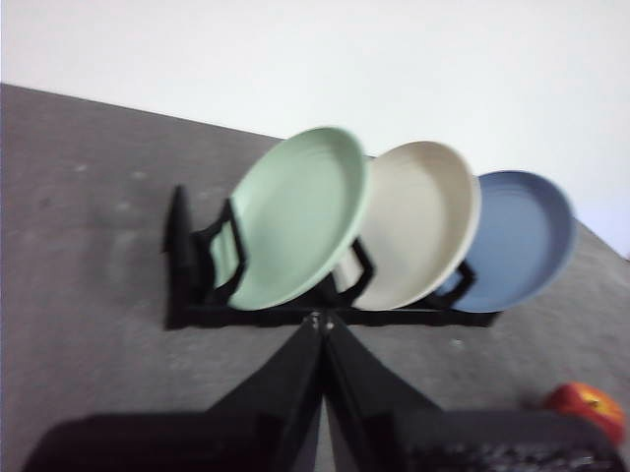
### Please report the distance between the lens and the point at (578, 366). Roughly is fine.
Depth: 0.58 meters.

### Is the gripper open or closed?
Closed

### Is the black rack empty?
No

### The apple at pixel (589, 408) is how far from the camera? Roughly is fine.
0.42 meters or so.

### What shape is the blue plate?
Round

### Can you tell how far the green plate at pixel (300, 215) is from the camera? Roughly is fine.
Close to 0.45 meters.

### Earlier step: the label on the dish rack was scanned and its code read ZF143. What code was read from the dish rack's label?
ZF143

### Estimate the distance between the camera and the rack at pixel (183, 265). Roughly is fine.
0.37 meters, roughly.

